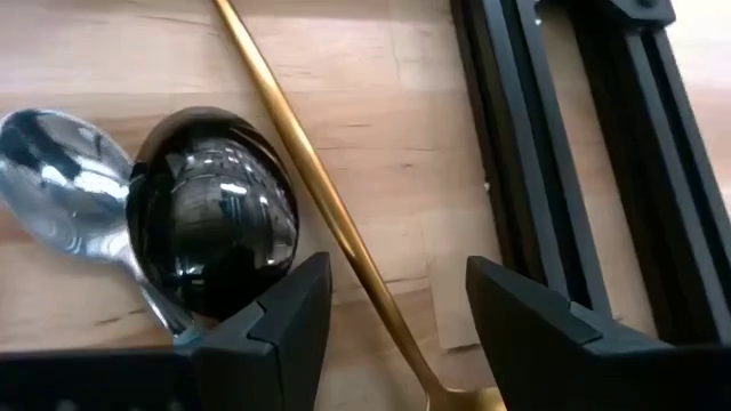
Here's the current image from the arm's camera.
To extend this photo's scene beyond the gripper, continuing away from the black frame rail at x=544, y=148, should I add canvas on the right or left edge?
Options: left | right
left
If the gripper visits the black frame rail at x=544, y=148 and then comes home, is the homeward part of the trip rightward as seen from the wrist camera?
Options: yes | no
no
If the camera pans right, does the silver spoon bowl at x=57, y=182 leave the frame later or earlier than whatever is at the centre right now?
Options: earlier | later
earlier
